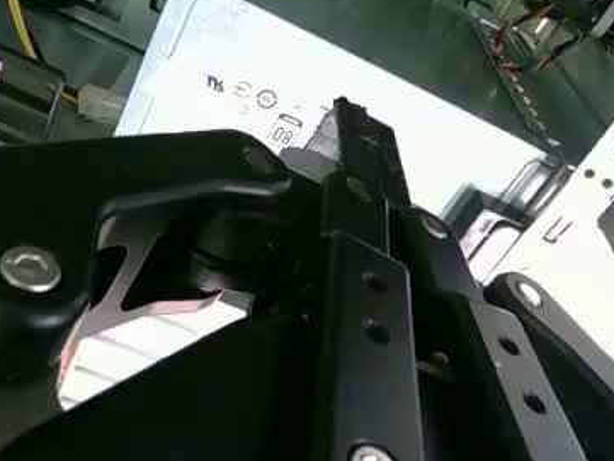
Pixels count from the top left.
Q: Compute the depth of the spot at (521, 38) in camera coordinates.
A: 30.1 cm
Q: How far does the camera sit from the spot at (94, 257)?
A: 8.1 cm
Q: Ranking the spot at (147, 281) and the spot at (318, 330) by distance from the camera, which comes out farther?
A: the spot at (147, 281)
